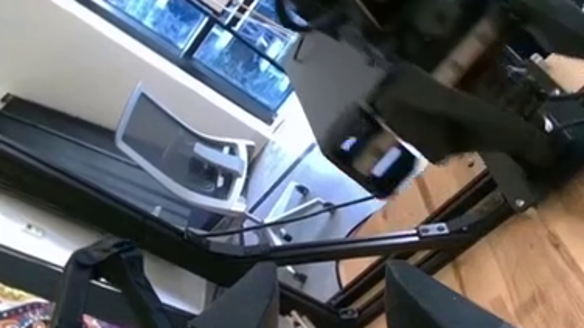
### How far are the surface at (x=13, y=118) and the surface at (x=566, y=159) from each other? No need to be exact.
Approx. 3.5m

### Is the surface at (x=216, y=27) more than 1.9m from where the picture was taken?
Yes

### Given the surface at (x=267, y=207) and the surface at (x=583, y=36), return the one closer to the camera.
The surface at (x=583, y=36)

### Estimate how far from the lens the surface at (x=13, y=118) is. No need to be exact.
Approx. 3.3m

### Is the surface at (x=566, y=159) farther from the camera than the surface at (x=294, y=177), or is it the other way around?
The surface at (x=294, y=177)

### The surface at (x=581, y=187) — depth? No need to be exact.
Approx. 0.6m

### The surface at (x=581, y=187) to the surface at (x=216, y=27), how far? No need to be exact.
Approx. 3.2m

